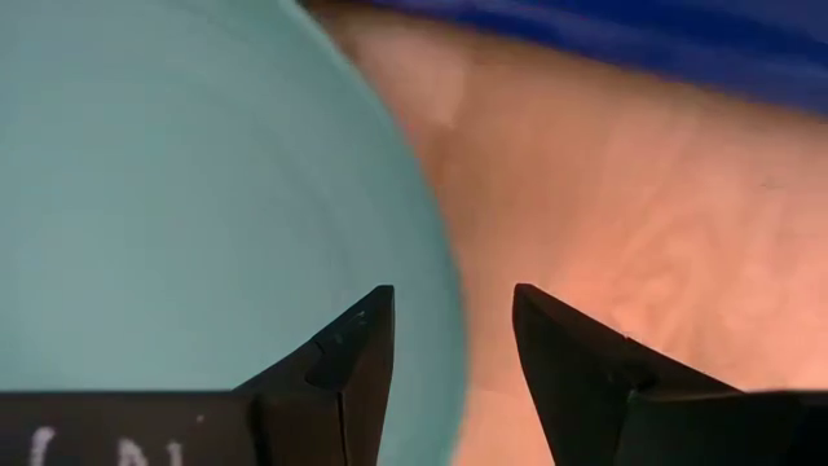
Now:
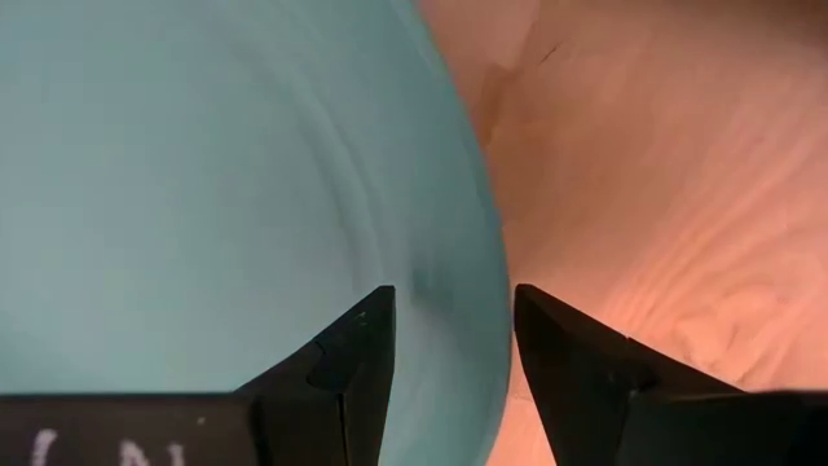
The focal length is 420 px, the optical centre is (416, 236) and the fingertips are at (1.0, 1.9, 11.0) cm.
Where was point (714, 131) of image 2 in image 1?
[598, 162]
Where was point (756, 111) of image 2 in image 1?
[623, 148]
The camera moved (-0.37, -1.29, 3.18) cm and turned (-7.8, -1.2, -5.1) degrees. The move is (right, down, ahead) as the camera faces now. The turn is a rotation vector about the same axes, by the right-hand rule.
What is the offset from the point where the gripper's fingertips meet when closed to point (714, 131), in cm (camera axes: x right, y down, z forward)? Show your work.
Same point in image 1: (598, 162)
Lens distortion: small
Without the rotation = (598, 162) rotated by (7.8, 1.2, 5.1) degrees = (623, 118)
Parallax in x = 623 - 714 = -91 px
Pixels from centre = 623 - 416 = 207 px
Depth = (focal length · move right - pixels from centre · move ahead) / parallax = (420 · (-0.37) - 207 · 3.18) / (-91) = (-155.4 - 658.26) / (-91) = -813.66 / (-91) = 8.9 cm
Right of the camera = (x - centre x) · depth / focal length = (714 - 416) · 8.9 / 420 = 6.3 cm
Down from the camera = (y - centre y) · depth / focal length = (131 - 236) · 8.9 / 420 = -2.2 cm
Offset = (right, down, depth) - fingertips = (6.3, -2.2, 8.9) - (1.0, 1.9, 11.0) = (5.3, -4.1, -2.1) cm
If I closed now, would that point be between the fingertips? no
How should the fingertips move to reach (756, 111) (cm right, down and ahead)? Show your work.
Same point in image 1: (623, 148)
Lens distortion: small
Without the rotation = (623, 148) rotated by (7.8, 1.2, 5.1) degrees = (652, 105)
Parallax in x = 652 - 756 = -104 px
Pixels from centre = 652 - 416 = 236 px
Depth = (focal length · move right - pixels from centre · move ahead) / parallax = (420 · (-0.37) - 236 · 3.18) / (-104) = (-155.4 - 750.48) / (-104) = -905.88 / (-104) = 8.7 cm
Right of the camera = (x - centre x) · depth / focal length = (756 - 416) · 8.7 / 420 = 7.0 cm
Down from the camera = (y - centre y) · depth / focal length = (111 - 236) · 8.7 / 420 = -2.6 cm
Offset = (right, down, depth) - fingertips = (7.0, -2.6, 8.7) - (1.0, 1.9, 11.0) = (6.0, -4.5, -2.3) cm
If I closed now, would that point be between the fingertips? no
